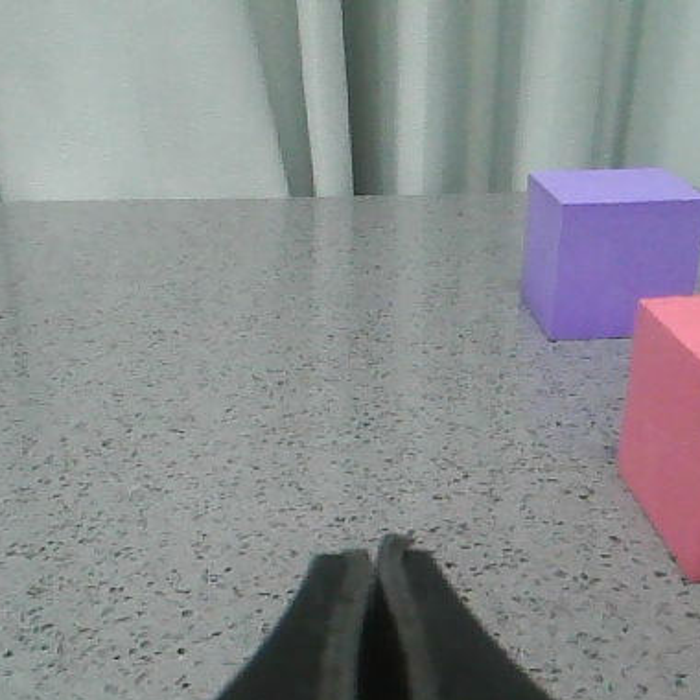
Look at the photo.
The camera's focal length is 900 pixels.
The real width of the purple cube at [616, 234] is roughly 0.076 m.
